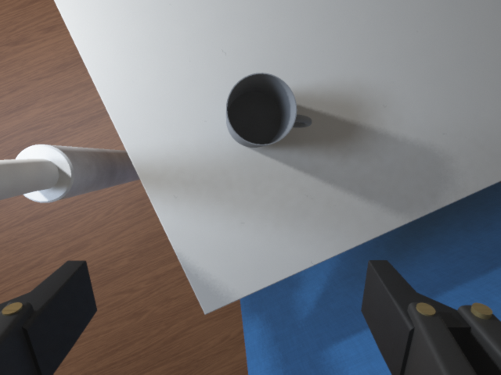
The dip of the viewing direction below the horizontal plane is 83°.
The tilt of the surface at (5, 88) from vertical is 90°.
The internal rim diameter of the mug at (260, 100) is 9 centimeters.
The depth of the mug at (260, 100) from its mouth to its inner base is 10 centimeters.
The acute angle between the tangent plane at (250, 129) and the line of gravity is 90°.
